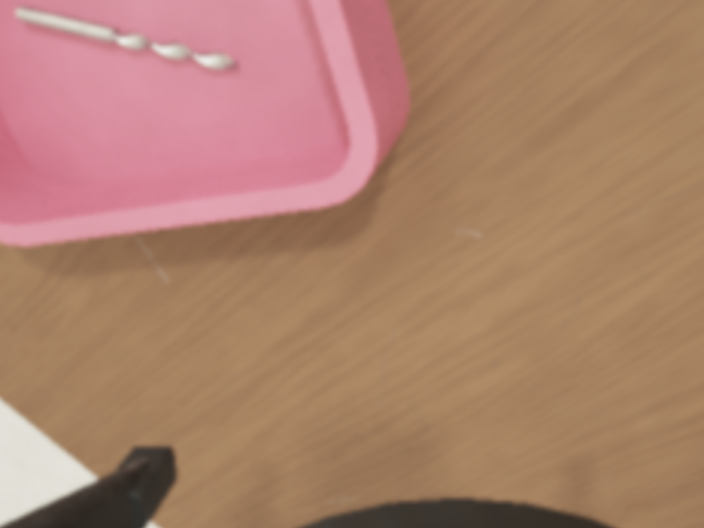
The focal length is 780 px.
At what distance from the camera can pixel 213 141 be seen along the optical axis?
256mm

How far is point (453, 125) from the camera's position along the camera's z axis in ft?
0.75

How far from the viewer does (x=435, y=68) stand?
0.22m

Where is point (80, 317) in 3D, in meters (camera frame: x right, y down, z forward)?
(-0.105, 0.021, 0.322)

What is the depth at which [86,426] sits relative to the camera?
357mm

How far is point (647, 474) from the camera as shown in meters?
0.27

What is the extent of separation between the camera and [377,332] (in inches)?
10.96

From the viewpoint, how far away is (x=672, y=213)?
220mm

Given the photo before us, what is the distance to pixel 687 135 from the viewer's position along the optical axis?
0.682 feet

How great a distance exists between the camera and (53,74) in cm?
26.3

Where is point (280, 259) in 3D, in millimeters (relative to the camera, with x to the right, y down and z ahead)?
(-24, -1, 276)
